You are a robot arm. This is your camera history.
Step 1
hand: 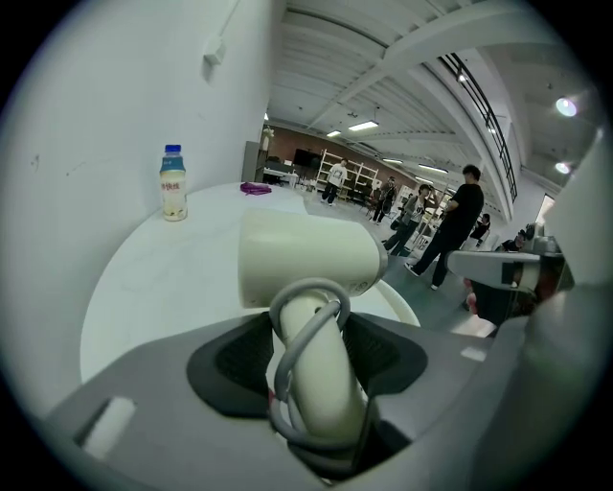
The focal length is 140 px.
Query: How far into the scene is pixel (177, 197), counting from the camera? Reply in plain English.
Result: Roughly 290 mm from the viewpoint.
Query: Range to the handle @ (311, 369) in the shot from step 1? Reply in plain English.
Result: Estimated at 55 mm.
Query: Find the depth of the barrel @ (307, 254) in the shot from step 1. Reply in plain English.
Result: I'd say 80 mm.
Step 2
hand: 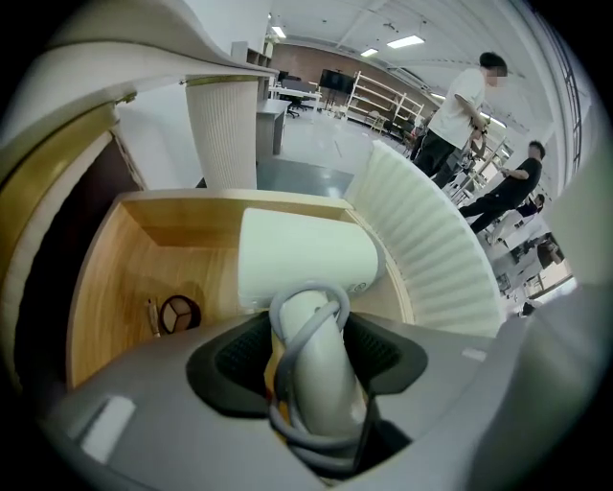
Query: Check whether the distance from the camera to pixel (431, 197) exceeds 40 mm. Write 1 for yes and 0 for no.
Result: 1
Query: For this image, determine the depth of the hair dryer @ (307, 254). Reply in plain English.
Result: The depth is 79 mm.
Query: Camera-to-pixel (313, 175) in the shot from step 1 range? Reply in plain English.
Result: It's about 6123 mm away.
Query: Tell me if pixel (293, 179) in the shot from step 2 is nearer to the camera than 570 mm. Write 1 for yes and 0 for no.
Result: 0
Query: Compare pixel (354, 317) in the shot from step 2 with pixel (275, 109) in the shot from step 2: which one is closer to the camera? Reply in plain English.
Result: pixel (354, 317) in the shot from step 2
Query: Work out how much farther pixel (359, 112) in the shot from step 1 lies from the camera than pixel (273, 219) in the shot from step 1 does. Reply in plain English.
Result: By about 2666 mm.
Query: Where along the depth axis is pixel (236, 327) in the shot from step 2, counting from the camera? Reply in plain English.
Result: Roughly 63 mm from the viewpoint.
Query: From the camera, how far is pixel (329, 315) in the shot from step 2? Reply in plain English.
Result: 69 mm from the camera.
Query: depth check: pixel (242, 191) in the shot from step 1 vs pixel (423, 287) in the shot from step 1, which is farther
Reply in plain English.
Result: Pixel (423, 287) in the shot from step 1 is the farther one.
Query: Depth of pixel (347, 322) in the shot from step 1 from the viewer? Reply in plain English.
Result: I'd say 84 mm.
